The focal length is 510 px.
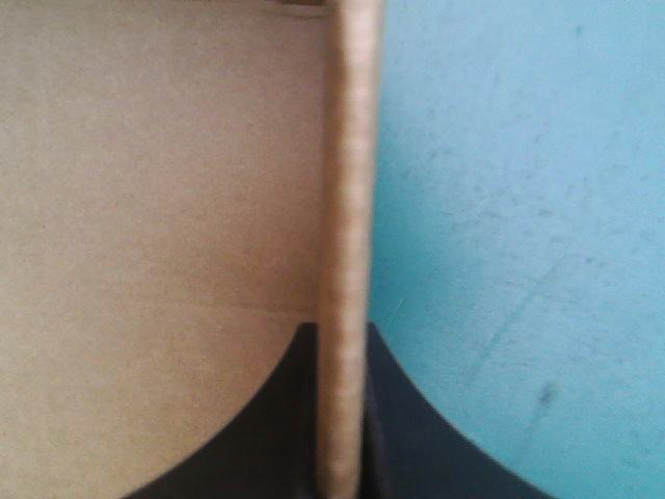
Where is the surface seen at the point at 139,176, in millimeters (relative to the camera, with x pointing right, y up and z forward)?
(-66, 17, 179)

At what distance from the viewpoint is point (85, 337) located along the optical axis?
0.190 metres

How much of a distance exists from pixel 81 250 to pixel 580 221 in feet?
0.630

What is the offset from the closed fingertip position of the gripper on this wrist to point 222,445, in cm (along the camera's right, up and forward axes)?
(-1.6, 0.2, -5.0)

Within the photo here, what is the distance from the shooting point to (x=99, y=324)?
0.619 ft

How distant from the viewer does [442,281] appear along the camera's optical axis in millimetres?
218

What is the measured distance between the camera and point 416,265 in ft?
0.717

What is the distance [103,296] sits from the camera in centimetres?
18.7

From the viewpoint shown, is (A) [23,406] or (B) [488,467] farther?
(A) [23,406]

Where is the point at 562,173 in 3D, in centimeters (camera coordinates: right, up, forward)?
(9.3, 2.1, 20.8)

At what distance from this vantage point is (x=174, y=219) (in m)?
0.181

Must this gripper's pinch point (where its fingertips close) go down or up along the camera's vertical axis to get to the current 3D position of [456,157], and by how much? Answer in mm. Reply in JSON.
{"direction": "up", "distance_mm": 60}

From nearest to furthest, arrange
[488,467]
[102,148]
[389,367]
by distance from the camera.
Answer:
[488,467] < [389,367] < [102,148]

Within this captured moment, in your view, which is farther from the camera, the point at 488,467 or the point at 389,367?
the point at 389,367

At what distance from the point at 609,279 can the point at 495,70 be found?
9.7 centimetres

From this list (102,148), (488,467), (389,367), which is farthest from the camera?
(102,148)

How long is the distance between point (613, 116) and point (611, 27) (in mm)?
34

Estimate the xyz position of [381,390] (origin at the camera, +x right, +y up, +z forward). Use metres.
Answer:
(0.009, -0.028, 0.089)

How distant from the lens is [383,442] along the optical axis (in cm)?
7.3

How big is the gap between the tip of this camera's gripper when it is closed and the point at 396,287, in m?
0.102

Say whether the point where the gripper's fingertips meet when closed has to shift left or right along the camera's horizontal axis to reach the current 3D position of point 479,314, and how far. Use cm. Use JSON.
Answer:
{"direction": "right", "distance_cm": 6.2}

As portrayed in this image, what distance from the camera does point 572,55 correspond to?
0.662ft

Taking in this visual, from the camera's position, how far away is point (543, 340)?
217mm

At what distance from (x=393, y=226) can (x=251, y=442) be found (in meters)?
0.153

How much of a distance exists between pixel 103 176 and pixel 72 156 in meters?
0.013

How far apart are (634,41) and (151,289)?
0.204m
